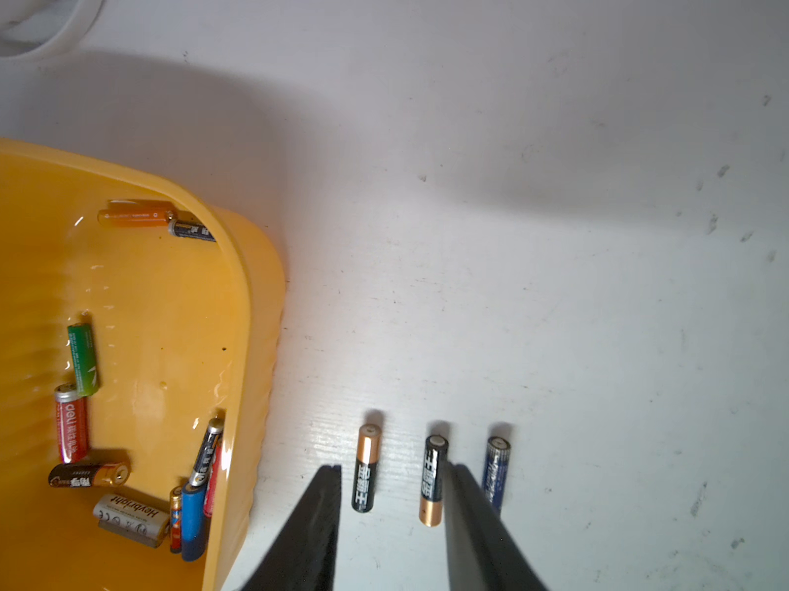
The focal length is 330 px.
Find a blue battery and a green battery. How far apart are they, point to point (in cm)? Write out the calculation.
Blue battery: pixel (195, 524), depth ~ 21.1 cm
Green battery: pixel (80, 331), depth ~ 20.6 cm
Gap in the image plane ~ 13.4 cm
Depth gap = 21.1 - 20.6 = 0.5 cm
Straight-line distance = sqrt(gap in the image plane**2 + depth gap**2) = sqrt(13.4**2 + 0.5**2) = 13.4 cm
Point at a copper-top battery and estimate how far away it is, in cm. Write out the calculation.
Pixel: (369, 434)
Opposite edges: (361, 512), (371, 424)
Size in the image = sqrt((371 - 361)**2 + (512 - 424)**2) = 89 px
Real size ~ 5.1 cm
Depth = focal length * real size / size in the image = 330 * 5.1 / 89 = 18.9 cm
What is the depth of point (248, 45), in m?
0.182
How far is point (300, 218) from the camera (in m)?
0.192
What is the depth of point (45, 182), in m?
0.171
